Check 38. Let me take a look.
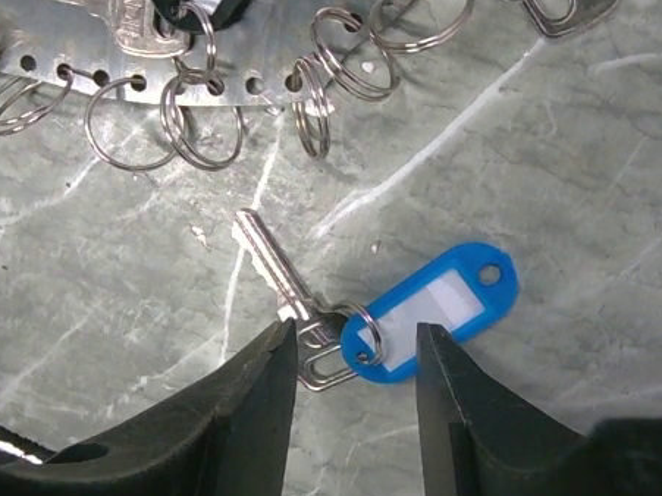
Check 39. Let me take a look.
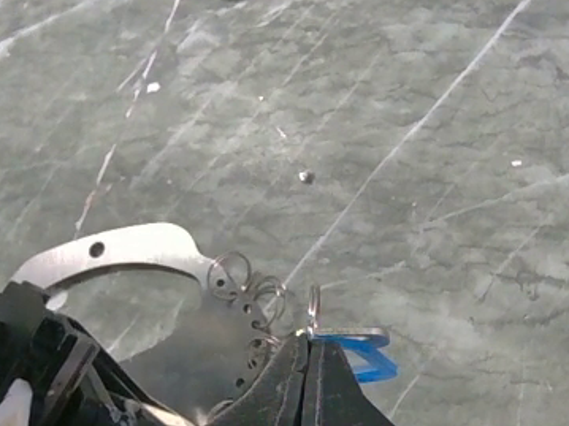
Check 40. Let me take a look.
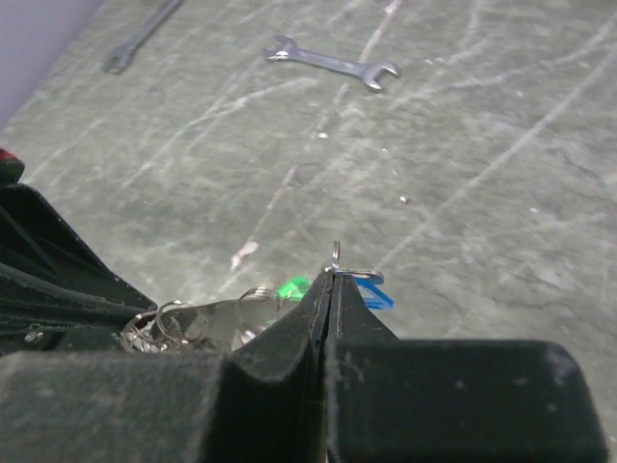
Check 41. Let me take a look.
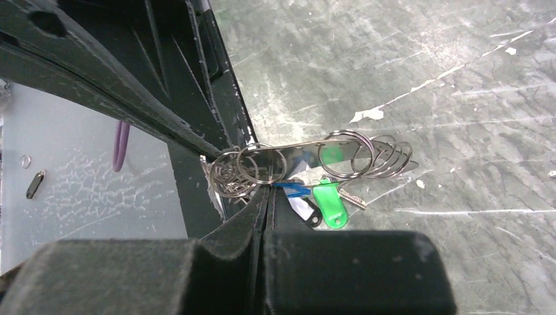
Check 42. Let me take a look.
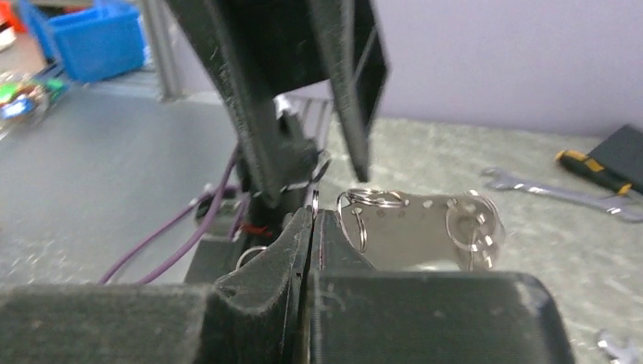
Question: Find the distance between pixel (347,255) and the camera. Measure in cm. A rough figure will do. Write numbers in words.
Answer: ten centimetres

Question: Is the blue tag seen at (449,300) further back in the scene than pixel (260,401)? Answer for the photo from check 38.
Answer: yep

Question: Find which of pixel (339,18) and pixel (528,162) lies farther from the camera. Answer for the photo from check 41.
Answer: pixel (339,18)

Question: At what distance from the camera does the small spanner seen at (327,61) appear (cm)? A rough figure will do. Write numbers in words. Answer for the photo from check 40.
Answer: forty-four centimetres

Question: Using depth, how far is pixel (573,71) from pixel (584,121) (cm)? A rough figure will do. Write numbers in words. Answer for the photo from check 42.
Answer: eleven centimetres

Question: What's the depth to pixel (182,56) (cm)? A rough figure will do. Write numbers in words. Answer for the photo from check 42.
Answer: seventy-one centimetres

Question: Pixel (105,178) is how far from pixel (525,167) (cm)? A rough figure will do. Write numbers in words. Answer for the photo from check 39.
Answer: twenty-two centimetres

